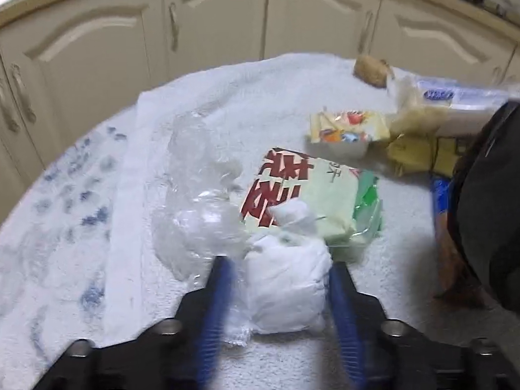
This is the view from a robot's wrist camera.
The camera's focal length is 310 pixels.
If the hand sits mid-frame, which side of it, left or right, has less room to spare because of the yellow wrapper?
right

Suppose scene points in front of the lens get negative z values. Which object's z is the minimum of the two, the crumpled white wad or the yellow wrapper?
the yellow wrapper

If the photo were rotated 90 degrees clockwise, which would be further right: the crumpled white wad or the yellow wrapper?
the yellow wrapper

Would someone who claims the yellow wrapper lies left of the image centre be mistaken?
yes

